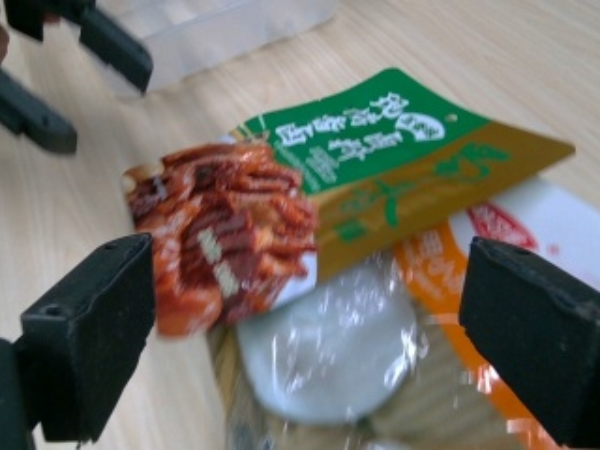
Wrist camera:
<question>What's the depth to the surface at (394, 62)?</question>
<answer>13.6 in</answer>
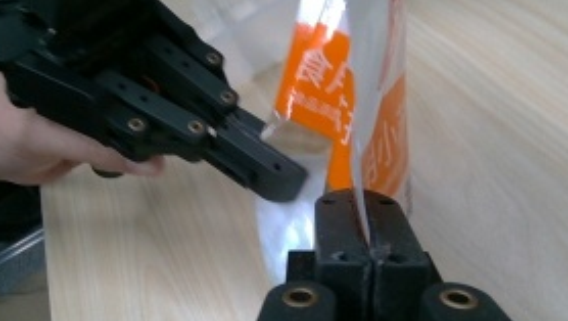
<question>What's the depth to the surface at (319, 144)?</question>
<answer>6.6 in</answer>
